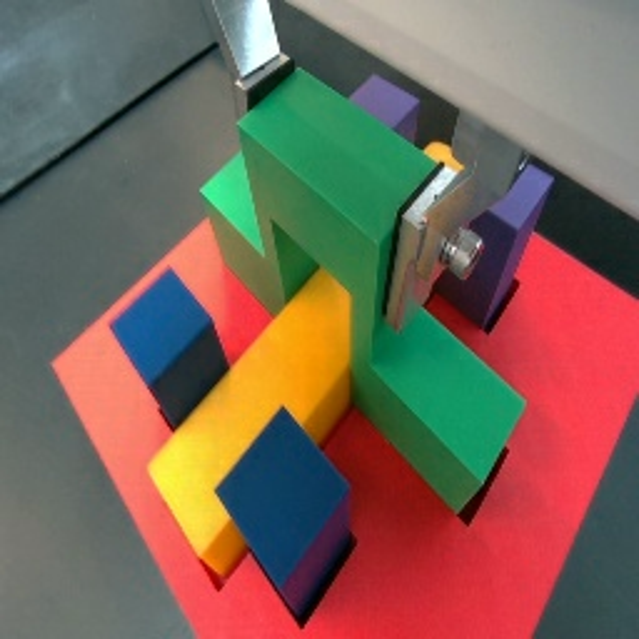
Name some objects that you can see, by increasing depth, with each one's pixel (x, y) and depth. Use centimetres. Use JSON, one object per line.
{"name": "blue block", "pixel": [283, 495], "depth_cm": 11.7}
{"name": "blue block", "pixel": [165, 333], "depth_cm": 14.7}
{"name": "purple block", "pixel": [505, 230], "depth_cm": 16.0}
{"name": "yellow block", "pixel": [298, 363], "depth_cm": 16.7}
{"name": "red board", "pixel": [567, 340], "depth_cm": 19.3}
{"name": "purple block", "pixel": [398, 108], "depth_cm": 19.5}
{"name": "yellow block", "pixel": [440, 153], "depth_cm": 21.6}

